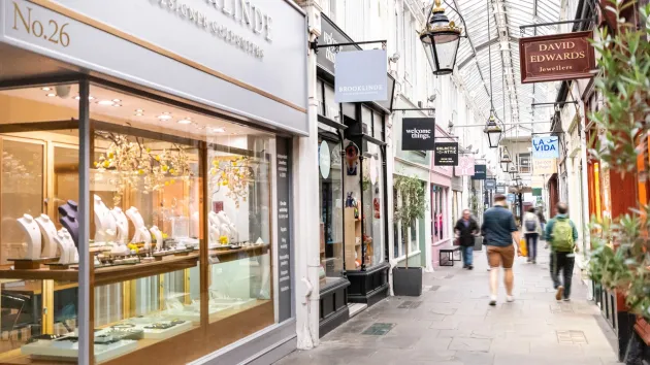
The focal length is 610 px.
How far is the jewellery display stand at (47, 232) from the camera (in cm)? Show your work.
Endpoints: (44, 213), (51, 257)
True size ≈ 35.1 cm
Size in pixels = √((51 - 44)² + (257 - 213)²) = 45 px
Depth = focal length × true size / size in pixels = 610 × 35.1 / 45 = 475.8 cm
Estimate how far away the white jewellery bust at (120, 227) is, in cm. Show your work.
Endpoints: (117, 206), (124, 243)
True size ≈ 30.7 cm
Size in pixels = √((124 - 117)² + (243 - 206)²) = 38 px
Depth = focal length × true size / size in pixels = 610 × 30.7 / 38 = 492.8 cm
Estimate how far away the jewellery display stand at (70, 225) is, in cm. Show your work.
Endpoints: (72, 200), (75, 245)
True size ≈ 34.3 cm
Size in pixels = √((75 - 72)² + (245 - 200)²) = 45 px
Depth = focal length × true size / size in pixels = 610 × 34.3 / 45 = 465.0 cm
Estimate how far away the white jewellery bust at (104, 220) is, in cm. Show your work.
Endpoints: (95, 193), (97, 241)
True size ≈ 36.0 cm
Size in pixels = √((97 - 95)² + (241 - 193)²) = 48 px
Depth = focal length × true size / size in pixels = 610 × 36.0 / 48 = 457.5 cm
